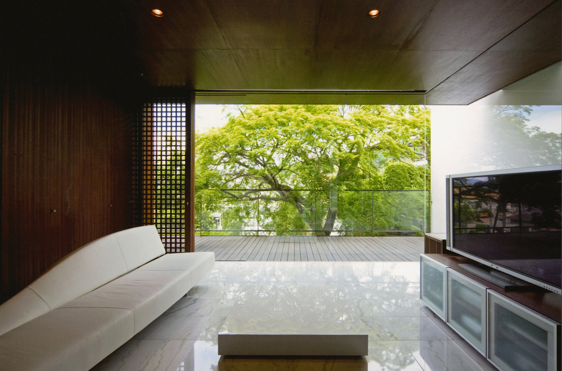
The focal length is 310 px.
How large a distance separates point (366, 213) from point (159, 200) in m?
3.43

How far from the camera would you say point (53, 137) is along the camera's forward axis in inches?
120

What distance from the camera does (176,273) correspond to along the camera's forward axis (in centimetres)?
272

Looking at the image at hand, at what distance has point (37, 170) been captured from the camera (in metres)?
2.87

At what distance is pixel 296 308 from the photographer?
2.17 meters

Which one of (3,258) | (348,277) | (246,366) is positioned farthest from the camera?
(348,277)

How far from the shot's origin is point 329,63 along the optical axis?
3.31m

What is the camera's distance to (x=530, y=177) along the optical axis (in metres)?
2.00

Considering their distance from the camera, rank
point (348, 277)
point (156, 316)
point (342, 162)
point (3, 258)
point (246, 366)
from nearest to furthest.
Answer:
point (246, 366) → point (156, 316) → point (3, 258) → point (348, 277) → point (342, 162)

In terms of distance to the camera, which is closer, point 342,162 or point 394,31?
point 394,31

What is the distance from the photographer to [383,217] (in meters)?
5.45

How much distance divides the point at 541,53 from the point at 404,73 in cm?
123

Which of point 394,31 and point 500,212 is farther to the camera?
point 394,31

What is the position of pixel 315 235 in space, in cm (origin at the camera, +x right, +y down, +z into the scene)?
(62, 89, 548)

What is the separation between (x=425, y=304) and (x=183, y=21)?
129 inches

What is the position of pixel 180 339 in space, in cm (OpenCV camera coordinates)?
(-75, 114, 228)

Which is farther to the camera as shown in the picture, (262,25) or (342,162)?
(342,162)

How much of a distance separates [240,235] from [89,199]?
284cm

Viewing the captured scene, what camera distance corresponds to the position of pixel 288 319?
78.7 inches

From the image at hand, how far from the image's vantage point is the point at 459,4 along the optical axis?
7.39ft

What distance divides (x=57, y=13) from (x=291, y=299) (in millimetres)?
2957

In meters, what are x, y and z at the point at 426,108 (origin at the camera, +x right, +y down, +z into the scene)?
(2.22, -1.18, 4.70)

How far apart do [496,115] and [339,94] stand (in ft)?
6.24
